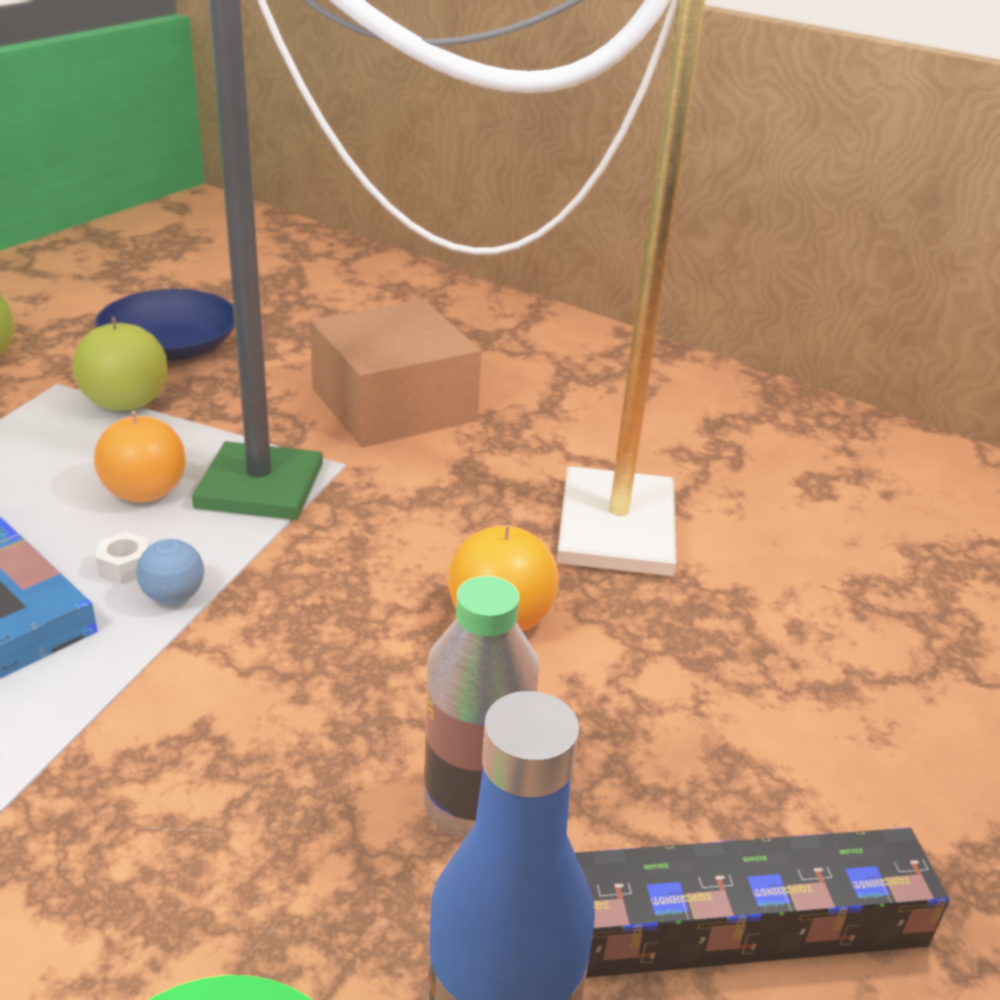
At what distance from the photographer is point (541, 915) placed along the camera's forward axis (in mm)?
387

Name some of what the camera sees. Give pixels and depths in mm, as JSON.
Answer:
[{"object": "bottle", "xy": [516, 869], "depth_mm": 380}, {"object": "nut", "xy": [120, 557], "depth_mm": 760}]

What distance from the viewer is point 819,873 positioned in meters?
0.557

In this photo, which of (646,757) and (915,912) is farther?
(646,757)

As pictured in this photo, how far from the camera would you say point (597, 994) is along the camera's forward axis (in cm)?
54.0

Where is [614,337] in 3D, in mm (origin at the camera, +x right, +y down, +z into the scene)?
(112, -160, 1121)

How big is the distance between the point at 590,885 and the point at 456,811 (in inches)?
3.51

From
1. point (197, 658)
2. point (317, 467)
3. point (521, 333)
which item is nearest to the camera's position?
point (197, 658)

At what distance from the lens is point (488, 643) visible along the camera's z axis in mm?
550

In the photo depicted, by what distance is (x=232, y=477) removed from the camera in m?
0.850

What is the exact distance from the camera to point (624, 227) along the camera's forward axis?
1.100 meters

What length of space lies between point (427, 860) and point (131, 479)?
0.368m

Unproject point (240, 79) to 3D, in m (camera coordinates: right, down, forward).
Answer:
(-0.157, -0.255, 0.692)

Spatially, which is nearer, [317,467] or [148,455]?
[148,455]

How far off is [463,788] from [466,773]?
0.038ft

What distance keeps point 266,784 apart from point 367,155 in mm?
809

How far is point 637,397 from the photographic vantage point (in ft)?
2.561

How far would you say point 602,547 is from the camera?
804mm
